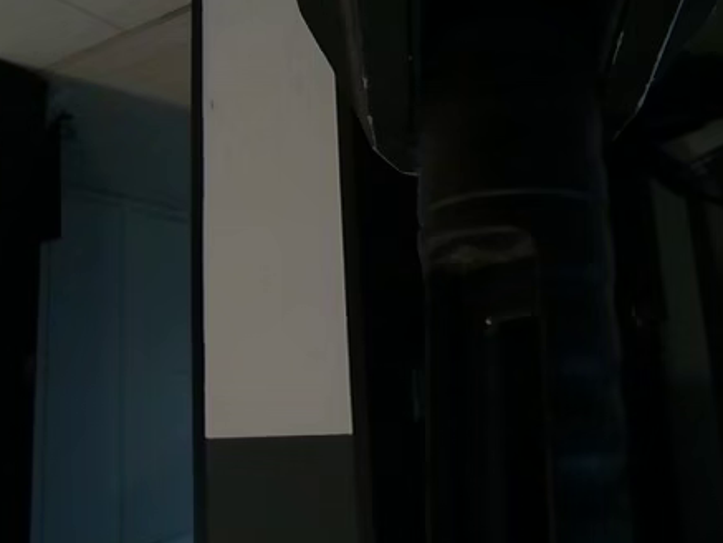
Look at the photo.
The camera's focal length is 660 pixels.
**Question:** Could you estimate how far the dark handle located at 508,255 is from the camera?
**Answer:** 0.064 m

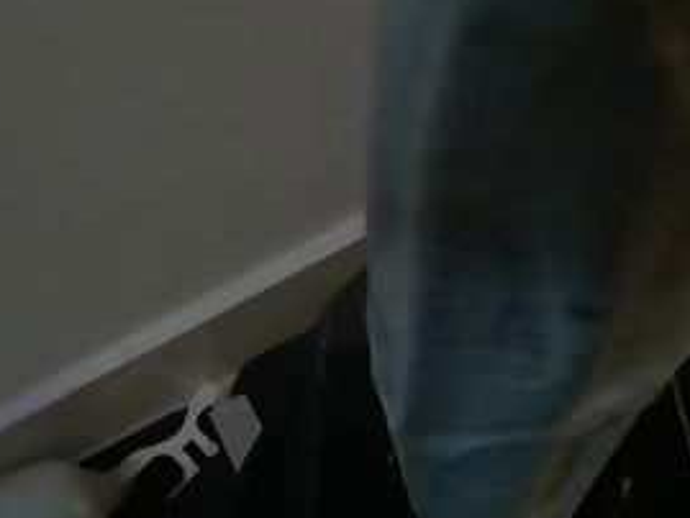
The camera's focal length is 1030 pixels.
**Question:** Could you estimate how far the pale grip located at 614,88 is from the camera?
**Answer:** 0.048 m

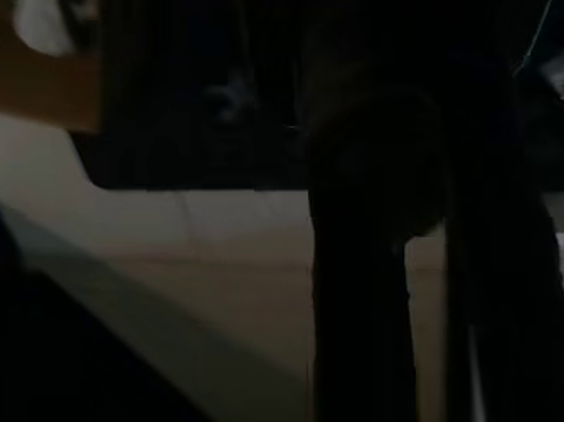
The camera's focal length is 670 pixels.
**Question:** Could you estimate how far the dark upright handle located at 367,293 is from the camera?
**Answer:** 0.059 m

